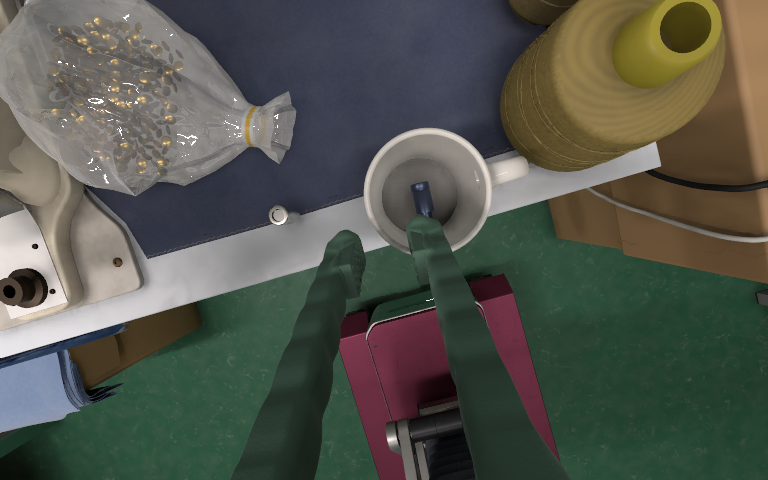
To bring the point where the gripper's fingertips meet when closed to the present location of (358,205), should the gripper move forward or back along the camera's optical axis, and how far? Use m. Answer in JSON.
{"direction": "forward", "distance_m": 0.117}

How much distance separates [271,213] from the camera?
257mm

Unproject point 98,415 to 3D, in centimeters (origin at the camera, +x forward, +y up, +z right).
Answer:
(119.4, -68.1, -110.9)

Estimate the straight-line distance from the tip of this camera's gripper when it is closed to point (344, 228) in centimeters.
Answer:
12.7

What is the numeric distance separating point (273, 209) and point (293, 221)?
0.078 feet

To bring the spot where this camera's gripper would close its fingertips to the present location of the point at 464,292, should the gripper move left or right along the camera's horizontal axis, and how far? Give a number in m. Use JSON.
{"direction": "right", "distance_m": 0.025}

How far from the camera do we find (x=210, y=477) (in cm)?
118.8

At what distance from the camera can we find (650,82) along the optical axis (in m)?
0.17

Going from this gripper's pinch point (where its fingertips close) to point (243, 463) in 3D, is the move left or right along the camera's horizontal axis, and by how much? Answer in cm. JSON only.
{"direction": "left", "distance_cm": 2.9}

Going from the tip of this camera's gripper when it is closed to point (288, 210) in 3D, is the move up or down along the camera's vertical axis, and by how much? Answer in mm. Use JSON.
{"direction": "up", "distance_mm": 28}

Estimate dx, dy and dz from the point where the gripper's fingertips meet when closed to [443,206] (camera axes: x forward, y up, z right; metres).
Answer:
(0.105, 0.033, 0.053)

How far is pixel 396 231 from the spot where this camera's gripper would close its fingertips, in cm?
7.5

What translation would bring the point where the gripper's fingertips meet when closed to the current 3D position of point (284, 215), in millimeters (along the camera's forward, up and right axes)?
(83, 23, -84)

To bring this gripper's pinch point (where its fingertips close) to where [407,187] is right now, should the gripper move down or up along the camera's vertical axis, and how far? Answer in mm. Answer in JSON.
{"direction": "up", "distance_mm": 50}

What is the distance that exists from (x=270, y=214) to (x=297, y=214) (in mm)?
28

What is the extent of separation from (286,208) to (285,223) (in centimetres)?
1.3

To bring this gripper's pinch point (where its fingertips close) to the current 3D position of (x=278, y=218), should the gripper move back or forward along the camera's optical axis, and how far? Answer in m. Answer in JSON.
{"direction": "forward", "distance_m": 0.086}

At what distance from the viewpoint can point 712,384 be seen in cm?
103.3

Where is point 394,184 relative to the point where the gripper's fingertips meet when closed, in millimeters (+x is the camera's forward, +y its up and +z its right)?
(105, 53, 9)

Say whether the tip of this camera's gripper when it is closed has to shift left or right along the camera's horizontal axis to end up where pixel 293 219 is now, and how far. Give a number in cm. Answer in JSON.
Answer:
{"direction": "left", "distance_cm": 8.1}
